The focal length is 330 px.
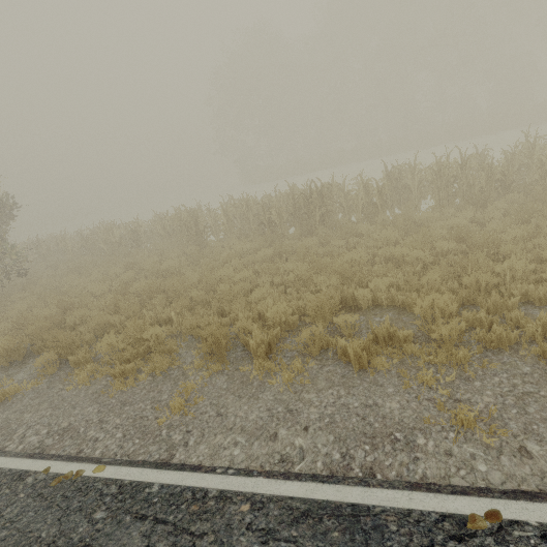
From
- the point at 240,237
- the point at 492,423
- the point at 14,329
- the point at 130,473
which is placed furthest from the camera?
the point at 240,237

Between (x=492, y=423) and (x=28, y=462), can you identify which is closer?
(x=492, y=423)

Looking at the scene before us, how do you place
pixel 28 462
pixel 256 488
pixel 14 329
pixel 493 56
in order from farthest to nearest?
pixel 493 56
pixel 14 329
pixel 28 462
pixel 256 488

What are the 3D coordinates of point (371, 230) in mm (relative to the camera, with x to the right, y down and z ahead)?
(2894, -1249, 9948)

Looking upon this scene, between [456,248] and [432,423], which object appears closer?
[432,423]

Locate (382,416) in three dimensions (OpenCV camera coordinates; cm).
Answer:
(128, 169, 384)

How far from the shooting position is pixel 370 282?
7.31 m

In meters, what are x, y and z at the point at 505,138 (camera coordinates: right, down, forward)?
(17.58, -10.19, 26.22)

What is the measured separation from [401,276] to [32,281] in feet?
53.1

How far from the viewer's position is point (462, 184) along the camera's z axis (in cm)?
1087

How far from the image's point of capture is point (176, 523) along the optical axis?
2.97m

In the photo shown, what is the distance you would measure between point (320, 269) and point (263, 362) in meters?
3.65

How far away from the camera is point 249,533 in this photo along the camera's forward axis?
9.01 feet

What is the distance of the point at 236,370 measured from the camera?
5.38 m

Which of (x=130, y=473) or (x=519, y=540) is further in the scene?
(x=130, y=473)

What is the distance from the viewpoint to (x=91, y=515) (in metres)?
3.24

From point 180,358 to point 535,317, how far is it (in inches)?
229

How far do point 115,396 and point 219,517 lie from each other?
133 inches

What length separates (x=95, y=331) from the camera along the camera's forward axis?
8129mm
